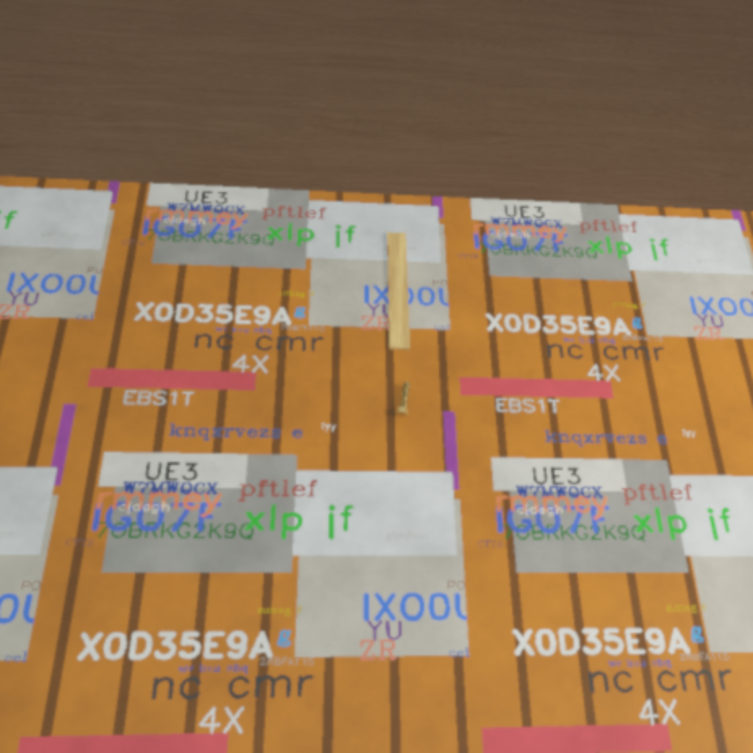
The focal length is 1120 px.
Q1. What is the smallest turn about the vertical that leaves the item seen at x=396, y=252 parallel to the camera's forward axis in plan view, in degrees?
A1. ~4 degrees

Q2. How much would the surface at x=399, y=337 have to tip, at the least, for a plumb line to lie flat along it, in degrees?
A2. ~89 degrees

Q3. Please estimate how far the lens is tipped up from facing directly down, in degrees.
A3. ~37 degrees

